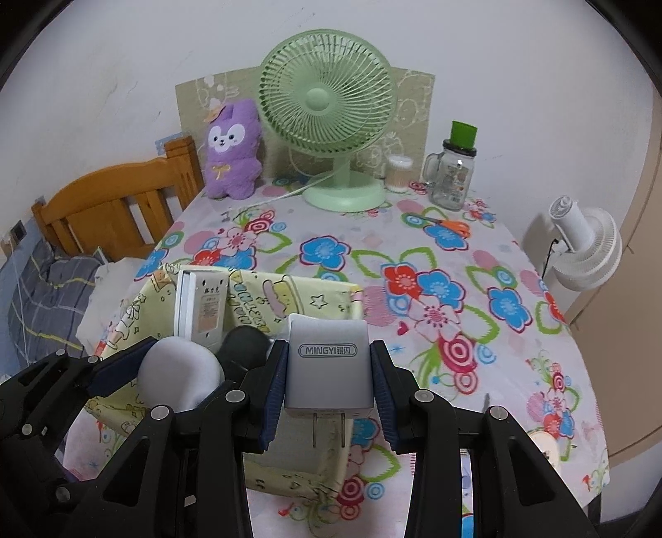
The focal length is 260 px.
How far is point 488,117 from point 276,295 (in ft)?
2.115

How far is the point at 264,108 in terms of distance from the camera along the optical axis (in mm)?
329

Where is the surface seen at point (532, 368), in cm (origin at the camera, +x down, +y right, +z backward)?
(10.7, 25.4, -23.0)

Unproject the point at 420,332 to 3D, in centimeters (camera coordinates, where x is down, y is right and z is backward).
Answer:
(5.6, 10.6, -27.8)

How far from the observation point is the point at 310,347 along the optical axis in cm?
11.5

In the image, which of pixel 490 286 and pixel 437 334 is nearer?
pixel 437 334

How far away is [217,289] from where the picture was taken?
193 mm

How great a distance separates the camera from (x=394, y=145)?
524 mm

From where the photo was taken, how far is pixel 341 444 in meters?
0.115

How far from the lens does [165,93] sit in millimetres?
393

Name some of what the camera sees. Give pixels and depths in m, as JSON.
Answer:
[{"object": "grey MINGYI wall adapter", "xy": [327, 368], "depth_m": 0.108}]

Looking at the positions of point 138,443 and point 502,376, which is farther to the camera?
point 502,376

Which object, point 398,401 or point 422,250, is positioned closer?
point 398,401

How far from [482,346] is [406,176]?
0.395m

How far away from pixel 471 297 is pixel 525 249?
66.0 centimetres

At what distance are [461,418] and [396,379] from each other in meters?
0.029

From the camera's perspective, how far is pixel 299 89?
27.9 cm

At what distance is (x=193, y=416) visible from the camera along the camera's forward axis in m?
0.070
